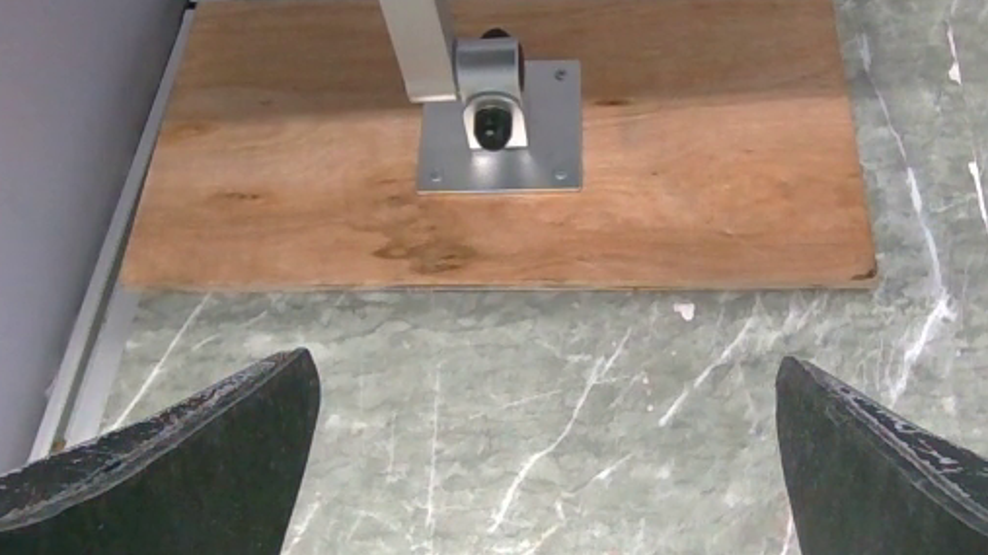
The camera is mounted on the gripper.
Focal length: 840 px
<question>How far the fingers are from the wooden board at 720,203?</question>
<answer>Approx. 14.5 in</answer>
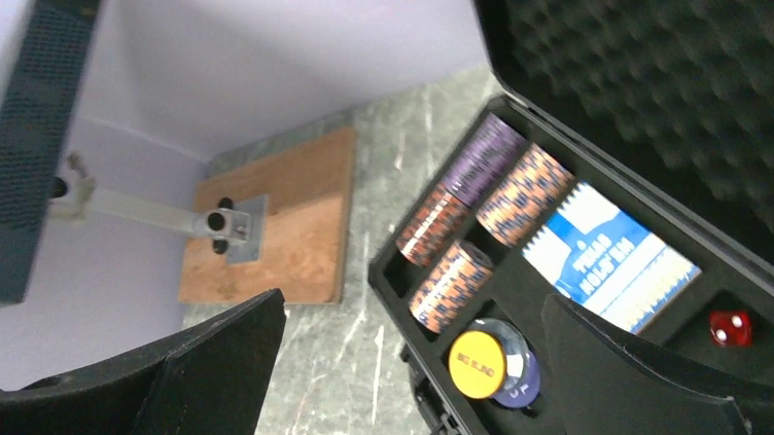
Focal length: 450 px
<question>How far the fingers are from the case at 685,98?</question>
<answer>Approx. 7.4 in</answer>
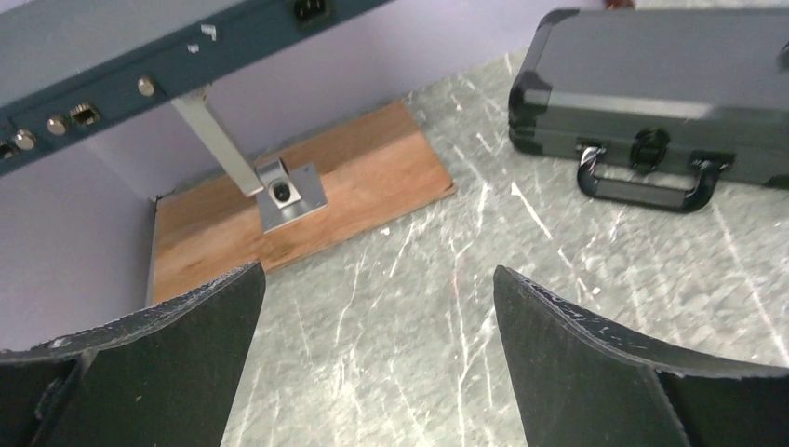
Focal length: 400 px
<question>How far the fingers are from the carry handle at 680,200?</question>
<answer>Approx. 17.2 in</answer>
